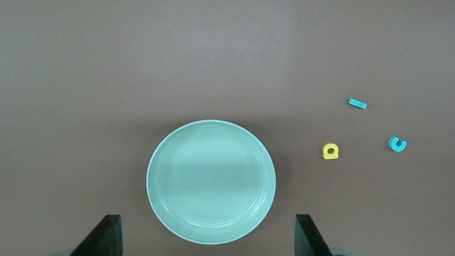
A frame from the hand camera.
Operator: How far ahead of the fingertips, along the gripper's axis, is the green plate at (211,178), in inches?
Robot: 11.7 in.
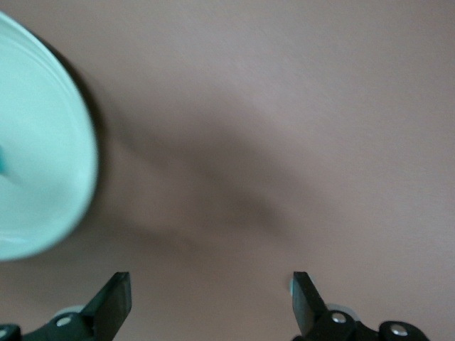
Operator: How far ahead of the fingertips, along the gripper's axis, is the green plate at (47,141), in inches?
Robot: 2.7 in.
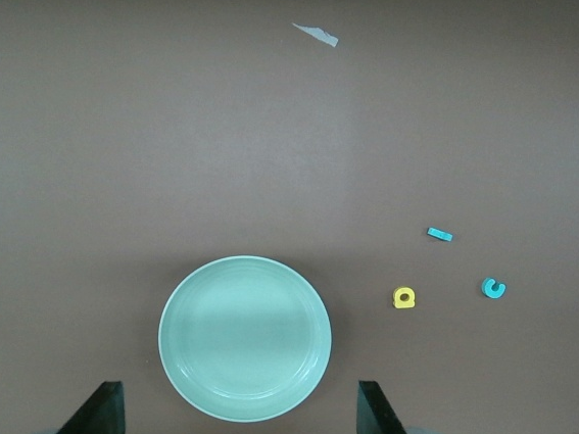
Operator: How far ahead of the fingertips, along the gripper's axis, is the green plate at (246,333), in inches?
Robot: 11.9 in.
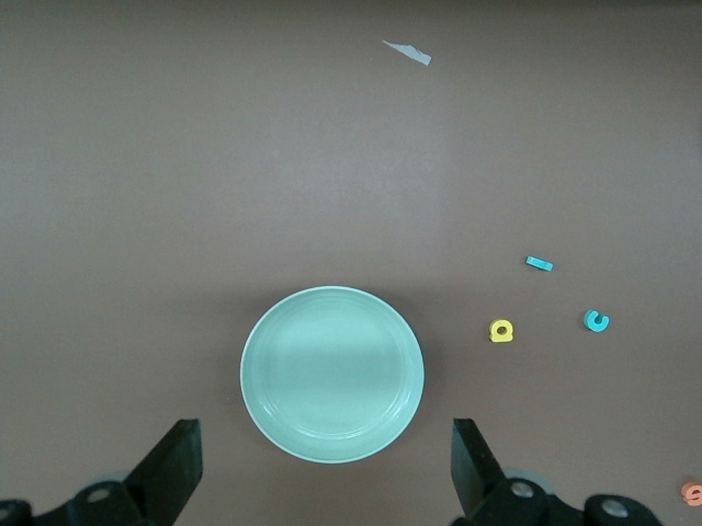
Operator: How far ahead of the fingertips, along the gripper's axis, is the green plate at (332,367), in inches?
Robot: 12.1 in.
